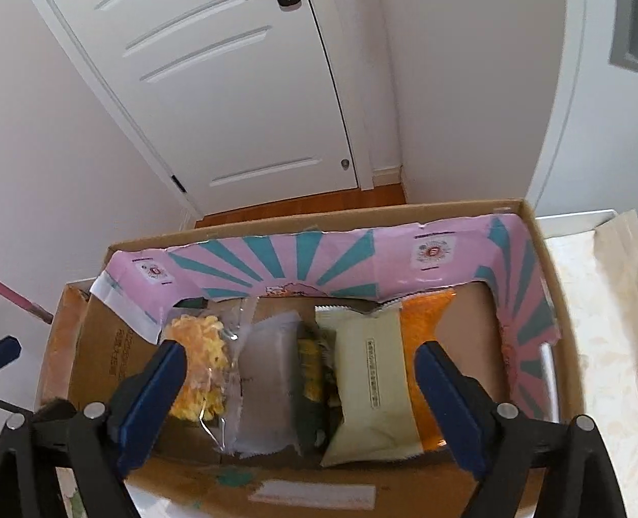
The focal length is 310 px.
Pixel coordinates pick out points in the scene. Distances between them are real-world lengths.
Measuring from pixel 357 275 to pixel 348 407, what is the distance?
9.1 cm

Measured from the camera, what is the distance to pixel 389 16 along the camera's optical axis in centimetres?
61.9

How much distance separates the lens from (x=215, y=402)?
0.618ft

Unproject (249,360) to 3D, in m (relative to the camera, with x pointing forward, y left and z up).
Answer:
(0.210, 0.049, -0.072)

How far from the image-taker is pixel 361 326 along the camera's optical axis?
198mm

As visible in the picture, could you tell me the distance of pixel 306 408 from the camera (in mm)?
188

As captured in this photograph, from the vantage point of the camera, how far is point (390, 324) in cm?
18.8

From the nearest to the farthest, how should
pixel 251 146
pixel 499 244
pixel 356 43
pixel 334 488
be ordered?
pixel 334 488, pixel 499 244, pixel 356 43, pixel 251 146

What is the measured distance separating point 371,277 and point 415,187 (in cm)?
84.4

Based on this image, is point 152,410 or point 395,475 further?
point 395,475

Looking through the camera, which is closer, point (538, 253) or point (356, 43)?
point (538, 253)

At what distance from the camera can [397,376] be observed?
0.165 m

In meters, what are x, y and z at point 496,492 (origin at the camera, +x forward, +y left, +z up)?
(0.043, -0.038, -0.048)

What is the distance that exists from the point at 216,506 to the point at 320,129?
1126 millimetres

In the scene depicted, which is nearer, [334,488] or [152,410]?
[152,410]

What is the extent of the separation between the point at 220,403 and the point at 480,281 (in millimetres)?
218

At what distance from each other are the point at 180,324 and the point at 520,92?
0.346 meters

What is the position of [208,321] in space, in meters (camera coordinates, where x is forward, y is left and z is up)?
(0.217, 0.081, -0.046)

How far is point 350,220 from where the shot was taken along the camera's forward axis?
0.180 metres

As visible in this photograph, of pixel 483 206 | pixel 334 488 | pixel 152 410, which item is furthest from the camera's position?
pixel 483 206

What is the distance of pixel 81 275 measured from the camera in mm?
769

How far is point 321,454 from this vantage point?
0.176 meters

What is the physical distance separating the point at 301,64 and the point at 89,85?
76.4cm
